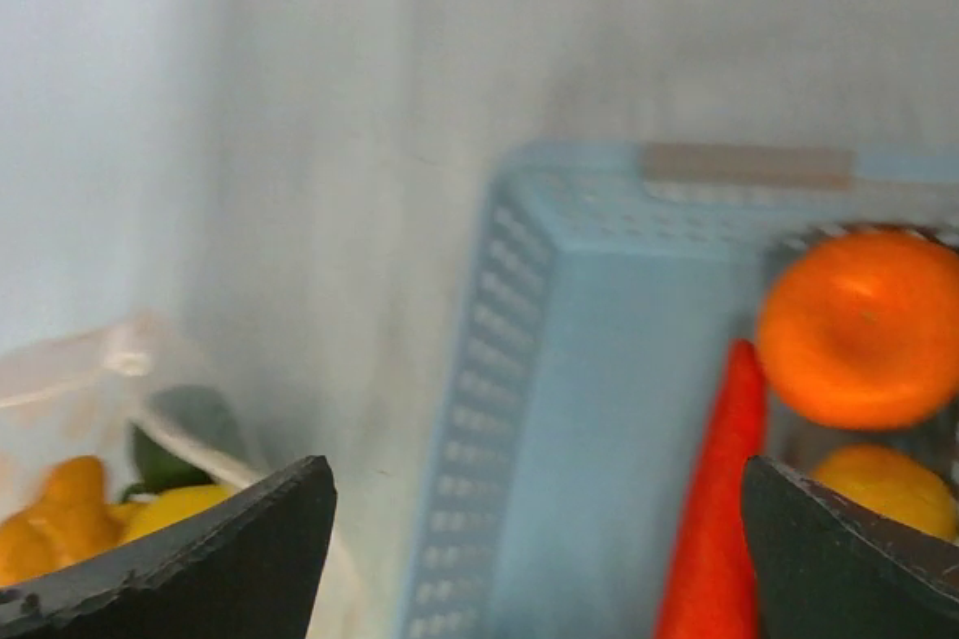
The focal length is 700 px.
Input: From the camera's point of view, which way should the gripper move to reach the lemon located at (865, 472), left or right?
Output: Right.
Input: If this photo were rotated 90 degrees clockwise, would the lemon end up nearer the top or bottom?
Output: Bottom.
